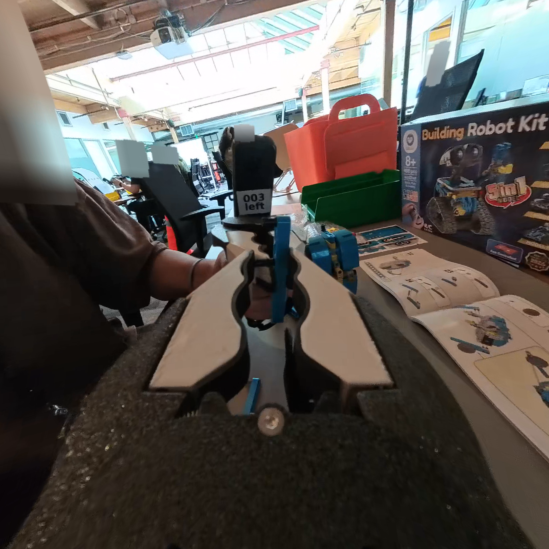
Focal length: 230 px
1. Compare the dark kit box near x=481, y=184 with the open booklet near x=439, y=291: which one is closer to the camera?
the open booklet
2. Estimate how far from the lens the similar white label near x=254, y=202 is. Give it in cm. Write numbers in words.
twenty-seven centimetres
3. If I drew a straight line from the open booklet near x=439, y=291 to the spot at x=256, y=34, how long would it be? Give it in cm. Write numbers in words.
six hundred sixty-one centimetres
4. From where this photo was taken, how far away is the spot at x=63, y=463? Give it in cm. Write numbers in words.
five centimetres
